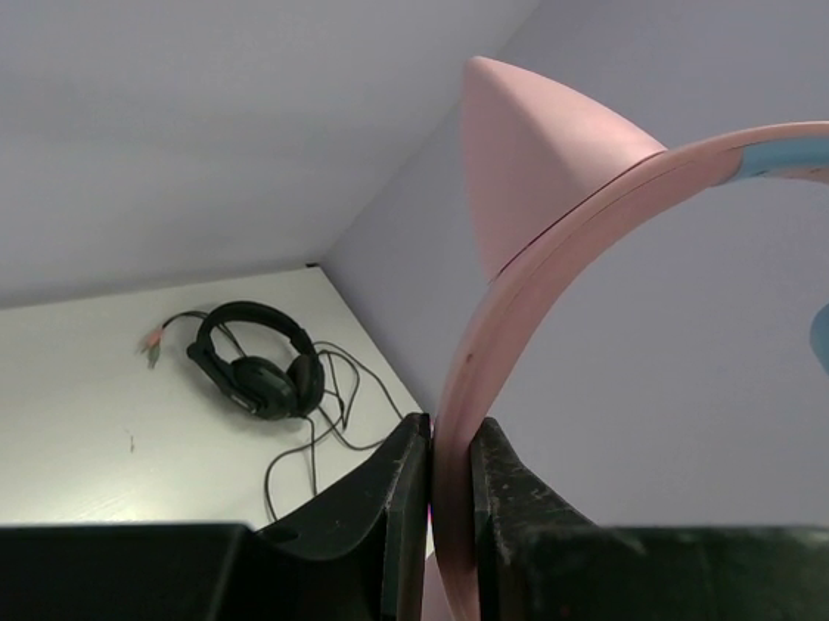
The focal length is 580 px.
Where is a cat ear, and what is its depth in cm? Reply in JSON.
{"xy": [543, 146], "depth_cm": 12.5}
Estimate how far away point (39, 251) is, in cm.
57.8
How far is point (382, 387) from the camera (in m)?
0.953
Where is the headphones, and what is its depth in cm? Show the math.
Position in the image: (273, 394)
Endpoints: (212, 310), (311, 409)
Size in the image = sqrt((311 - 212)^2 + (409 - 310)^2) = 140 px
Real size: about 18.2 cm
Distance from the camera = focal length * real size / size in the image = 580 * 18.2 / 140 = 75.4 cm
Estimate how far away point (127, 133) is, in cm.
52.6
